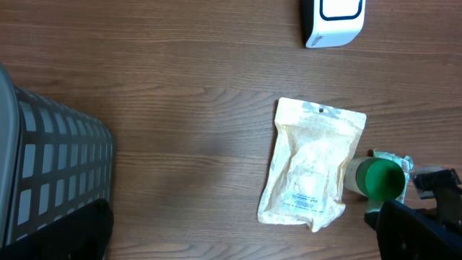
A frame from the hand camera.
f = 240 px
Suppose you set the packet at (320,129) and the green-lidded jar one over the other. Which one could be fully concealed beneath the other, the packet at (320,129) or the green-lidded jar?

the green-lidded jar

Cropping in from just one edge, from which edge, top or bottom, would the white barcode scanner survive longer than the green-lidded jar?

bottom

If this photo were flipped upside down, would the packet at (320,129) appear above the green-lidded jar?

no

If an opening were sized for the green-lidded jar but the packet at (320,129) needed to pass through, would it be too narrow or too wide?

too narrow

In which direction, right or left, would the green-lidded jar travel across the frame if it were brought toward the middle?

left

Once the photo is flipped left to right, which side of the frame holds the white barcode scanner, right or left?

left

